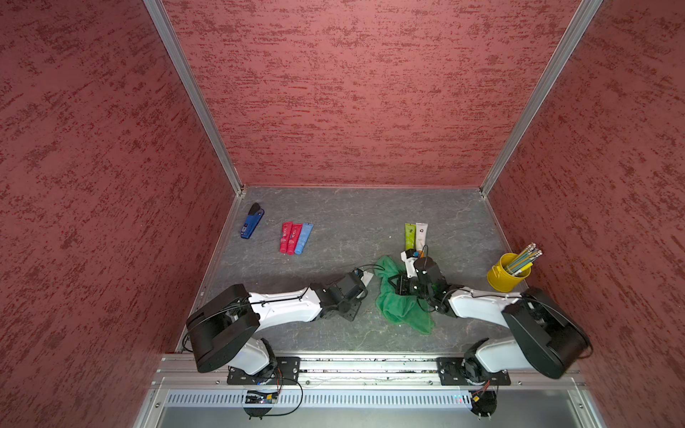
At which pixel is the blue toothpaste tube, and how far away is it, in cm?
(306, 231), 105.9 cm
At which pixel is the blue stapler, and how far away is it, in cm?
(256, 213), 112.1 cm
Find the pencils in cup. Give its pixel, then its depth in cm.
(523, 261), 84.0 cm
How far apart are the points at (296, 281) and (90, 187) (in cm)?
61.0
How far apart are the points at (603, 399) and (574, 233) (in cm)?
44.5
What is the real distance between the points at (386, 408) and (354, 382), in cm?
10.7
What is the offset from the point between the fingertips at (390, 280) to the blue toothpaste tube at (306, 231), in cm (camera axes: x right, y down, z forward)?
-32.1, -16.3, 14.6
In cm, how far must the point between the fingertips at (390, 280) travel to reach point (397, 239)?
19.8
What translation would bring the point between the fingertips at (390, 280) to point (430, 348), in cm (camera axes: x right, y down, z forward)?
10.9, 18.2, -11.1
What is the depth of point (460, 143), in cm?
107.4
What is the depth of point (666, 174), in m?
0.552
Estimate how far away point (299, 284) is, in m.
0.928
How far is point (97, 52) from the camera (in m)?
0.571
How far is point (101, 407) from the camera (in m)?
0.588
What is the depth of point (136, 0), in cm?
69.8
